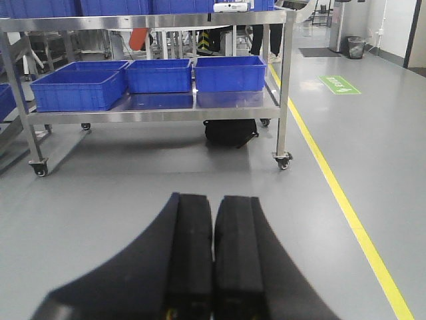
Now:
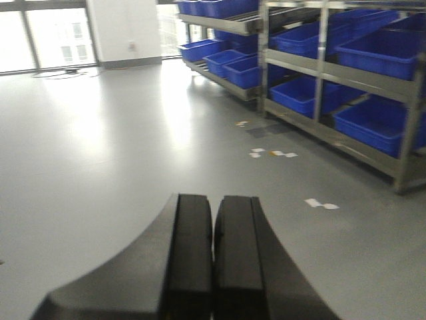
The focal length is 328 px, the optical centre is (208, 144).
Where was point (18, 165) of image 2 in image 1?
out of view
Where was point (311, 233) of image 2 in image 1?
hidden
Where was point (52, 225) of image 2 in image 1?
[13, 212]
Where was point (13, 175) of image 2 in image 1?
out of view
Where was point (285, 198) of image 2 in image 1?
[230, 172]
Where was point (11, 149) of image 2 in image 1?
out of view
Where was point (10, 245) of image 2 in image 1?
out of view
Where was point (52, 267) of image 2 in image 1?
[16, 245]
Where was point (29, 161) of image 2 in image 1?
out of view
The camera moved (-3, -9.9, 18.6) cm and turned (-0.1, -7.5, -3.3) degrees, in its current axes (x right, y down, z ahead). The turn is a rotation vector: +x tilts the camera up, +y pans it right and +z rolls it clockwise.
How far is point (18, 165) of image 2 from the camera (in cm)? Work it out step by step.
In image 1: out of view, so can't triangulate
Depth ≈ 205.1 cm
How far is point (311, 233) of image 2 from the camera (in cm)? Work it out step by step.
In image 1: hidden, so can't triangulate
Depth ≈ 144.7 cm
